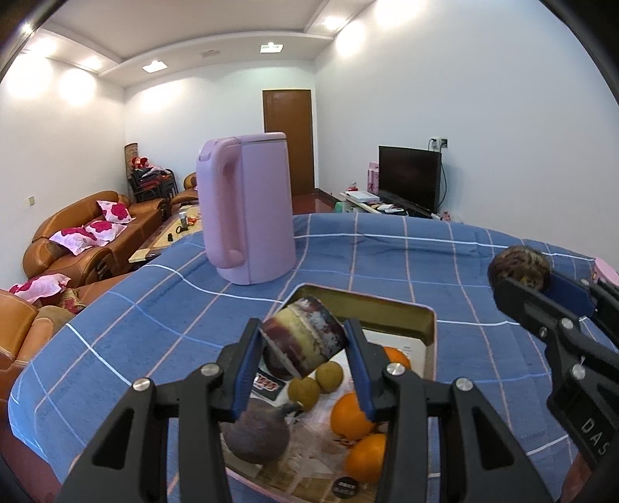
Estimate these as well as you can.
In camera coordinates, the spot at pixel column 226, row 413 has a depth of 6.2cm.
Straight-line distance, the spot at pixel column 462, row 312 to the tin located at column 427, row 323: 9.8cm.
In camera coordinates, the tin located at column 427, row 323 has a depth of 20.9cm.
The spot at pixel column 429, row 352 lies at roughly 18.4cm from the camera.
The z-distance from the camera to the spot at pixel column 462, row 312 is 25.7cm.
